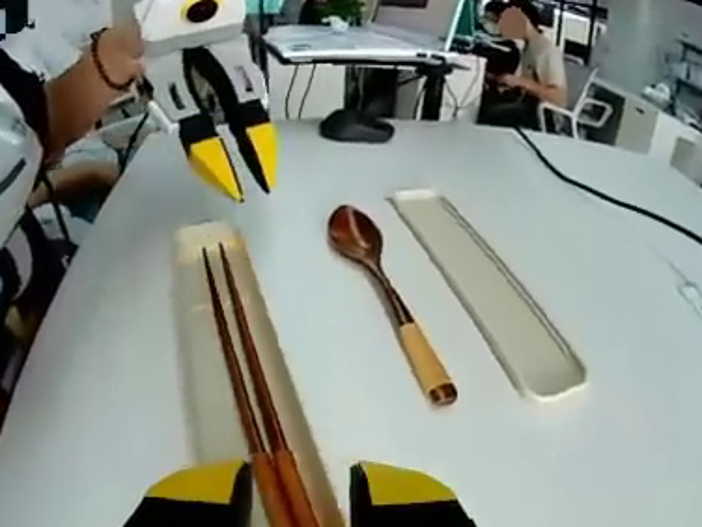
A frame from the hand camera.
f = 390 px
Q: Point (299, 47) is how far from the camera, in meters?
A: Approximately 0.519 m.
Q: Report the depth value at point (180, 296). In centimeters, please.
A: Approximately 25.0 cm.
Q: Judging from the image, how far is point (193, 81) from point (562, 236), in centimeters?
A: Approximately 36.9 cm.
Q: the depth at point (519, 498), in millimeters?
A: Approximately 156 mm.
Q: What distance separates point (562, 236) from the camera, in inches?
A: Approximately 14.4 in.
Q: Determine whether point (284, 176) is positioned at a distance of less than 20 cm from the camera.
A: No.
